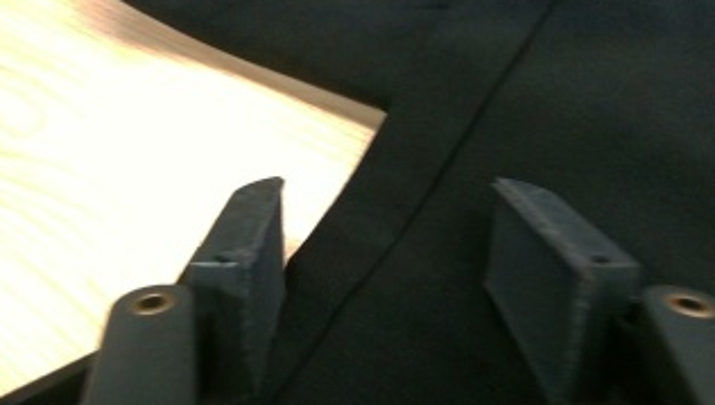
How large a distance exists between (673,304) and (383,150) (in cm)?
7.3

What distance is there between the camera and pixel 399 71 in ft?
0.458

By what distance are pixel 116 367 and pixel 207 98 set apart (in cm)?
9.3

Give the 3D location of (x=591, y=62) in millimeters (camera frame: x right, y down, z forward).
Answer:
(67, -40, 141)

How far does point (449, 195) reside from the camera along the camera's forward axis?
118 mm

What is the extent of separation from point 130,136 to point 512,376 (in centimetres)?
11.5

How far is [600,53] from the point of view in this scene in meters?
0.143

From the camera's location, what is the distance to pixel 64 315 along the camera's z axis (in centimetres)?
11.5

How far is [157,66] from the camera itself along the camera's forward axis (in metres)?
0.146

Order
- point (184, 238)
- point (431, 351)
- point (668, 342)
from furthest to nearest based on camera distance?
point (184, 238), point (431, 351), point (668, 342)

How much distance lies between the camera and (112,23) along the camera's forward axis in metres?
0.154

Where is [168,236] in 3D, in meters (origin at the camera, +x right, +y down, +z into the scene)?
(-0.048, 0.009, 0.124)

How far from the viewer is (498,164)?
12.5cm

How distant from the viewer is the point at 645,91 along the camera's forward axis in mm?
136

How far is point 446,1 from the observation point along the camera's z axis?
15.7 cm

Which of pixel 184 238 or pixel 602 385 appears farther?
pixel 184 238

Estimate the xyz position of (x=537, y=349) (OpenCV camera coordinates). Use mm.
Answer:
(31, 25, 85)

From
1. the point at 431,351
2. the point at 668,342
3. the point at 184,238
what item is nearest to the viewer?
the point at 668,342

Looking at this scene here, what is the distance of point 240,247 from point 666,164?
0.361ft

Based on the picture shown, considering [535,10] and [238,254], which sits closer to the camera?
[238,254]

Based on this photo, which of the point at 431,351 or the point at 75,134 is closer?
the point at 431,351

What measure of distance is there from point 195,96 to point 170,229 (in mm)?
39
